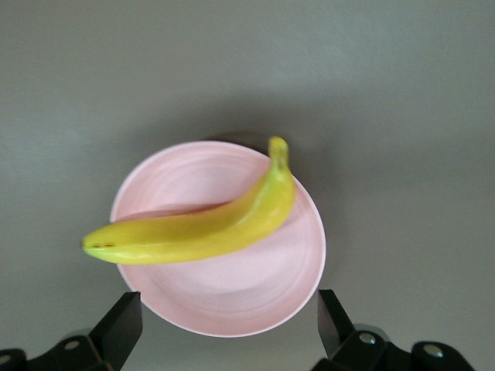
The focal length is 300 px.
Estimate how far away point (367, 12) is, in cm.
23.0
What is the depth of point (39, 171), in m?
0.305
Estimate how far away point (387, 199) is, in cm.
27.2
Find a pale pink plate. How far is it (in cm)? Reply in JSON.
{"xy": [232, 297], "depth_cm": 31.2}
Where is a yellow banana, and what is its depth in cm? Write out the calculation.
Location: (200, 229)
Endpoints: (123, 264), (292, 175)
Span in the image = √((292 − 123)² + (264 − 175)²) = 191 px
Real span ≈ 16.5 cm
Depth = focal length × real span ÷ span in the image = 300 × 16.5 ÷ 191 = 25.9 cm
